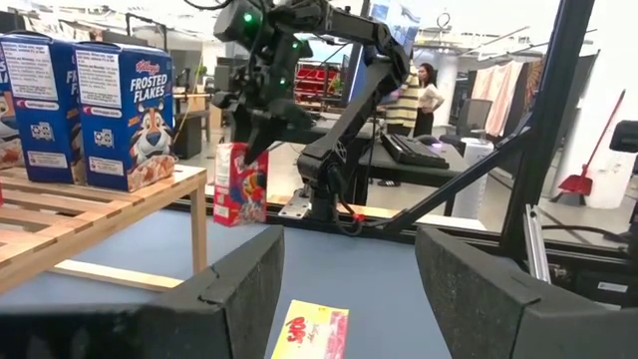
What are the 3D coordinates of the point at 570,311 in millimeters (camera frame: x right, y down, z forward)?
(43, 22, 55)

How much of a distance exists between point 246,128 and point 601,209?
446.4 centimetres

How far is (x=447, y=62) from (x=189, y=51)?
11.159 ft

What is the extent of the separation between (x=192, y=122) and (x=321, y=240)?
4.146 metres

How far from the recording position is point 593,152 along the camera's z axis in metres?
3.468

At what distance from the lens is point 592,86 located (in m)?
3.409

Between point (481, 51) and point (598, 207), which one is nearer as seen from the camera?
point (598, 207)

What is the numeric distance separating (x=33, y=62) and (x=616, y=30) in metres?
4.677

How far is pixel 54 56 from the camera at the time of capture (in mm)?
255

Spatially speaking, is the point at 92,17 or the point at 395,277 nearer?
the point at 395,277

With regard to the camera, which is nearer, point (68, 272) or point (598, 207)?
point (68, 272)

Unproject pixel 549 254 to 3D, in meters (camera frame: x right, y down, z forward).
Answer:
(0.415, 0.131, 0.582)

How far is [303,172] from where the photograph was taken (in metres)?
0.613

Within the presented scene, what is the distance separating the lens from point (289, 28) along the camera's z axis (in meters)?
0.480

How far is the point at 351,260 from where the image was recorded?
539mm

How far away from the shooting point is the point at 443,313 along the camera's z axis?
0.286 feet

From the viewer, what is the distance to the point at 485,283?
6.8cm

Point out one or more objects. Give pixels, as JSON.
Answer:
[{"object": "person", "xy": [429, 95]}]
